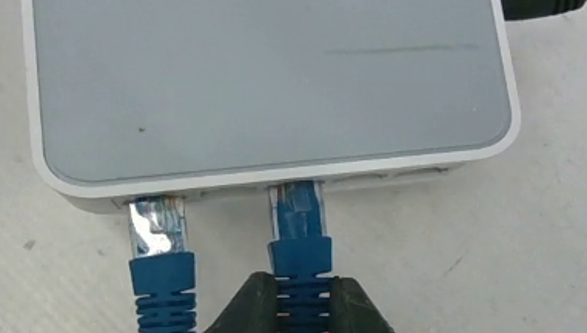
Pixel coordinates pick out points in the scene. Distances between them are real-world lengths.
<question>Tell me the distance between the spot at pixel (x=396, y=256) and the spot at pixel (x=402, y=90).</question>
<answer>about 7.3 cm</answer>
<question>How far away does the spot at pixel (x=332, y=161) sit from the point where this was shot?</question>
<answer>about 13.5 cm</answer>
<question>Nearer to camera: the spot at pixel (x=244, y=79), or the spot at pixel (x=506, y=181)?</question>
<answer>the spot at pixel (x=244, y=79)</answer>
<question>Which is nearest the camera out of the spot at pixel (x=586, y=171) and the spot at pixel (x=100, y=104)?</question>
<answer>the spot at pixel (x=100, y=104)</answer>
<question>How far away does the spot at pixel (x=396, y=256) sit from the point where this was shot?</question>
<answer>about 19.9 cm</answer>
